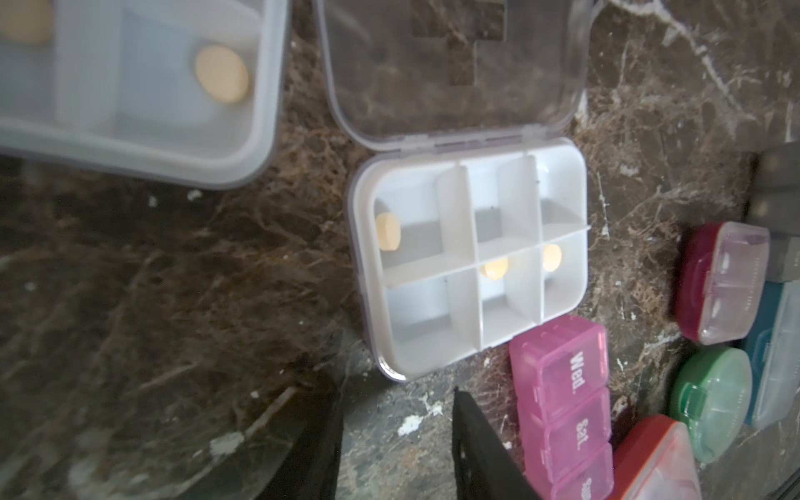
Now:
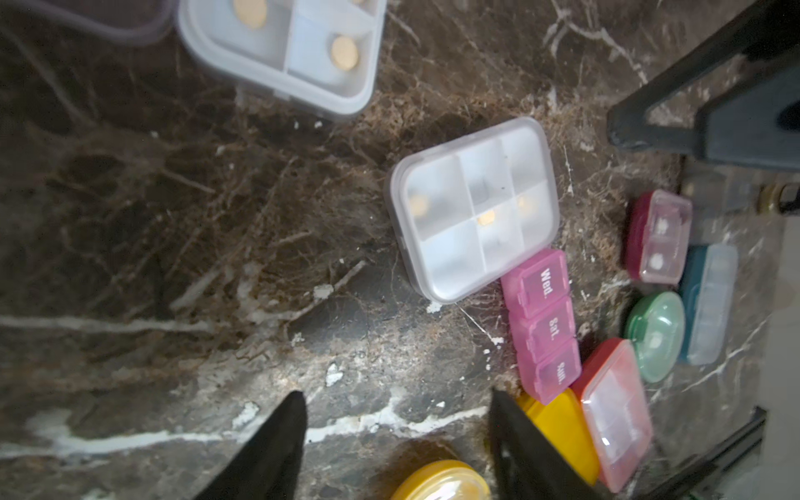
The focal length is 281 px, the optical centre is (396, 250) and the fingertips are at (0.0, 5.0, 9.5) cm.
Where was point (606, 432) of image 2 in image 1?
out of view
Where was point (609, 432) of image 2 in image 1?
out of view
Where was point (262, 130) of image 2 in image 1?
[85, 219]
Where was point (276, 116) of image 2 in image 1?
[112, 192]
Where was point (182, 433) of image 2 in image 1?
out of view
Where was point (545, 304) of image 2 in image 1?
[572, 402]
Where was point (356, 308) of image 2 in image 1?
[284, 454]
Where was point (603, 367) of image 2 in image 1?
[647, 464]
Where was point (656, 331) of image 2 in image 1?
[716, 402]
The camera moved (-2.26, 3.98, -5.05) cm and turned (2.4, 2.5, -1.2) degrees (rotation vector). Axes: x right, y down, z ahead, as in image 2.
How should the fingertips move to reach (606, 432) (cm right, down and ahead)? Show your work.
Same point in image 1: out of view, so can't triangulate
Depth by eye ≈ 21.1 cm
Right of the camera ≈ 15.9 cm
Down from the camera ≈ 12.9 cm
Offset = (right, down, depth) - fingertips = (15.9, 12.9, 21.1) - (0.0, 5.0, 9.5) = (15.9, 7.9, 11.6) cm
Would closing now pinch that exact spot? no
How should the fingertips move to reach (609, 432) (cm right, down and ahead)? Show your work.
Same point in image 1: out of view, so can't triangulate
Depth by eye ≈ 21.3 cm
Right of the camera ≈ 16.3 cm
Down from the camera ≈ 13.0 cm
Offset = (right, down, depth) - fingertips = (16.3, 13.0, 21.3) - (0.0, 5.0, 9.5) = (16.3, 8.0, 11.8) cm
Would closing now pinch that exact spot? no
